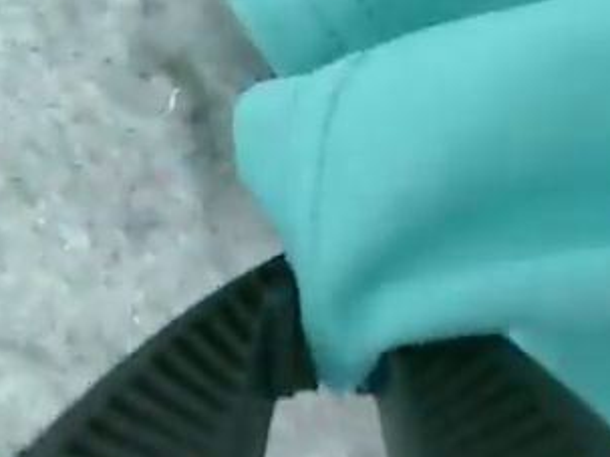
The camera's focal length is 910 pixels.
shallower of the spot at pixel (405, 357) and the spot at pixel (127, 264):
the spot at pixel (405, 357)
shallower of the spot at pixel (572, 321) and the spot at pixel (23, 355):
the spot at pixel (572, 321)
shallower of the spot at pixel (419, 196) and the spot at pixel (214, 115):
the spot at pixel (419, 196)
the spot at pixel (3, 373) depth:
17 cm
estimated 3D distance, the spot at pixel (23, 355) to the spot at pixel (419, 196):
9 cm
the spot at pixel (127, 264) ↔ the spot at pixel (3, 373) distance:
3 cm
